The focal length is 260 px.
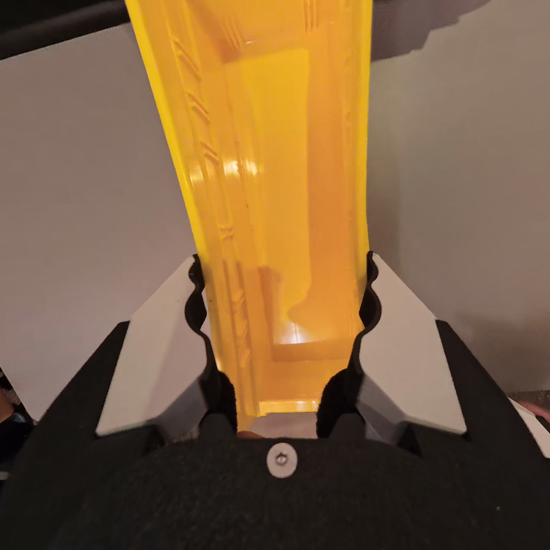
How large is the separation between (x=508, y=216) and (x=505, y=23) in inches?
8.10

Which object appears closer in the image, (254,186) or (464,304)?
(254,186)

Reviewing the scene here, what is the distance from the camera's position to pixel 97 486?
0.164ft

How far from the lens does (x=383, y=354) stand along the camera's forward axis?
75 mm

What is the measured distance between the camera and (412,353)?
0.245ft

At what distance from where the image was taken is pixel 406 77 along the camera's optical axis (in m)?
0.29

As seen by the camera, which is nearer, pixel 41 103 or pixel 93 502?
pixel 93 502

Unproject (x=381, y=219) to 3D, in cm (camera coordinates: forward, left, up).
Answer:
(34.2, -14.5, 7.5)

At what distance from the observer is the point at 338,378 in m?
0.18

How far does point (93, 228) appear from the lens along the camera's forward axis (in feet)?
1.32

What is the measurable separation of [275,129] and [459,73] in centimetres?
25.0

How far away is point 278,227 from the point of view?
0.723 ft

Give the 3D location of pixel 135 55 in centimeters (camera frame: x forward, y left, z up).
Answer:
(32.7, 16.8, 26.6)

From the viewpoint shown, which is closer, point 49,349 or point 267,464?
point 267,464

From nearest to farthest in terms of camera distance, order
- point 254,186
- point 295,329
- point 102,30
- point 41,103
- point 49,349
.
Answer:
1. point 254,186
2. point 295,329
3. point 102,30
4. point 41,103
5. point 49,349

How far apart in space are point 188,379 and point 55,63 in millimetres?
472

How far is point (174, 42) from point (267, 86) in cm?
7.6

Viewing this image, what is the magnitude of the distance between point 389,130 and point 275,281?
24.2cm

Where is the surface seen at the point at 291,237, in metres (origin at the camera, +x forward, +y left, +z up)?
(0.221, -0.015, 0.032)

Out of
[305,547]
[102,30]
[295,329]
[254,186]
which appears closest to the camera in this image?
[305,547]

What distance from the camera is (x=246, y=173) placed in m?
0.21

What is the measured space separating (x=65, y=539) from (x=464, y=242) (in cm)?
42.2

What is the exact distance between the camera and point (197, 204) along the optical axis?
13.6cm
